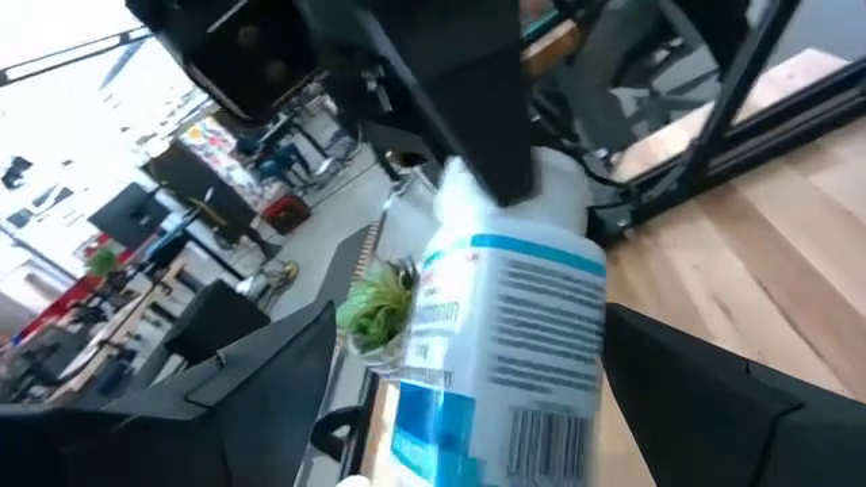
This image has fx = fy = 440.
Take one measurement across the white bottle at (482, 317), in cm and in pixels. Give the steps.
Real span ≈ 4.3 cm
Endpoints: (414, 311), (602, 328)
Span in the image = sqrt((602 - 414)^2 + (328 - 311)^2) = 189 px
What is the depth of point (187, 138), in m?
5.022
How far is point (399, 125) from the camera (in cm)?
16.8
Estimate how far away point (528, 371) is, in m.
0.088
